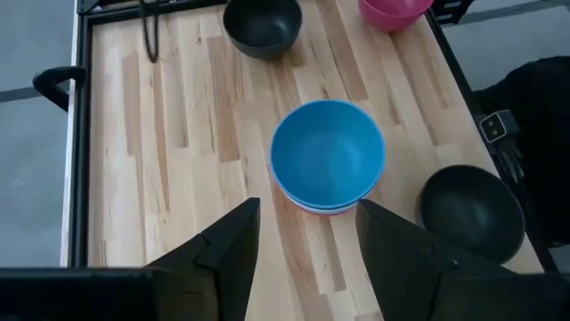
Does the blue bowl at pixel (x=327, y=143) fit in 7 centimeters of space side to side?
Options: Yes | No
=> No
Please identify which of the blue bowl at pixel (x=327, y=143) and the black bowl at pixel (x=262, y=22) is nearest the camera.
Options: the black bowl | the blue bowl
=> the blue bowl
